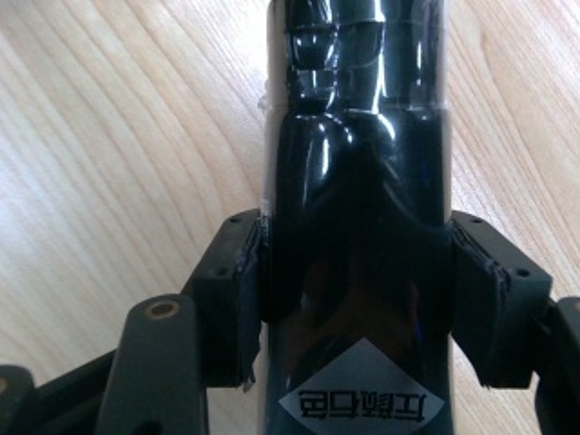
Q1. Can you see whether the spot at pixel (x=484, y=390) or the glossy black bottle at (x=356, y=225) is farther from the camera?
A1. the spot at pixel (x=484, y=390)

Q2. Work out how much farther the spot at pixel (x=501, y=202) lies from the camera than the spot at pixel (x=144, y=321) does.
A2. roughly 9.3 cm

Q3. Which is at less depth: the spot at pixel (x=165, y=357) or the spot at pixel (x=189, y=144)?
A3. the spot at pixel (x=165, y=357)

Q4. How far is the glossy black bottle at (x=356, y=225) from the spot at pixel (x=165, y=357)?
A4. roughly 3.8 cm

Q5. Given 11 cm, is the spot at pixel (x=156, y=263) nearer the camera than that? Yes or no?
A5. no

Q6. From this vantage point, how far off is the spot at pixel (x=473, y=299)?
A6. roughly 7.3 cm

Q7. How distant is the spot at pixel (x=156, y=263) from the spot at pixel (x=484, y=390)?
A7. roughly 14.3 cm

Q8. Please compute the straight-line distance between the spot at pixel (x=144, y=321) and the spot at pixel (x=501, y=202).
A8. roughly 14.6 cm

